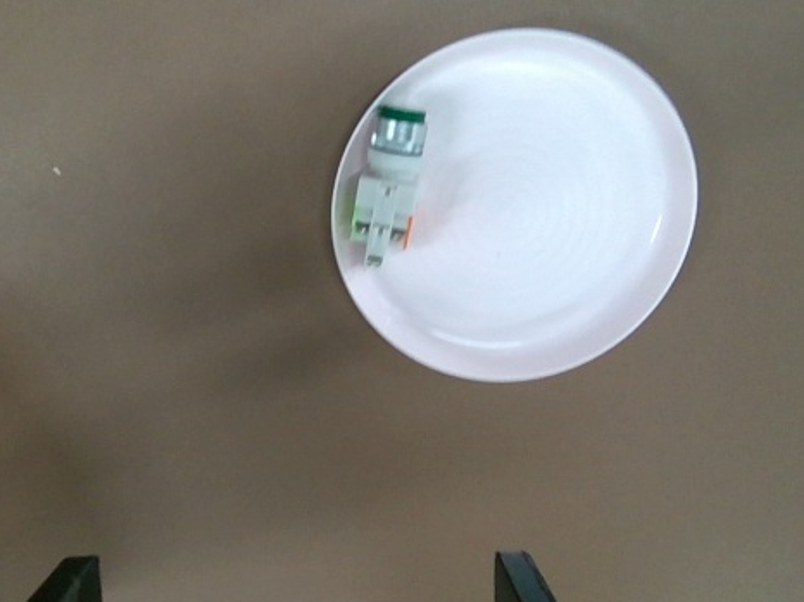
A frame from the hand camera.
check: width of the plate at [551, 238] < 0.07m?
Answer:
No
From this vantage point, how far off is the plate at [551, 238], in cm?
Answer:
36
